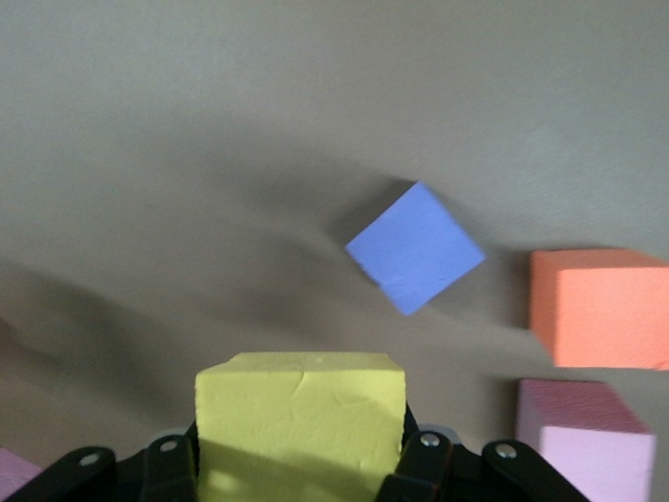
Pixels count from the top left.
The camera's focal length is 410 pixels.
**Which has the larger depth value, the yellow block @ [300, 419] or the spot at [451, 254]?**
It's the spot at [451, 254].

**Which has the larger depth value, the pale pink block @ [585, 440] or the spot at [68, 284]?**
It's the spot at [68, 284].

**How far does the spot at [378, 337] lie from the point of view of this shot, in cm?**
It's roughly 31.7 centimeters from the lens.

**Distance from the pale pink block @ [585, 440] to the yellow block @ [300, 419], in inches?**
Just about 8.5 inches.

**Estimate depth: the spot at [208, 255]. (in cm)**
That's 33.7 centimeters.

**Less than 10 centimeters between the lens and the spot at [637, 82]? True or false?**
false

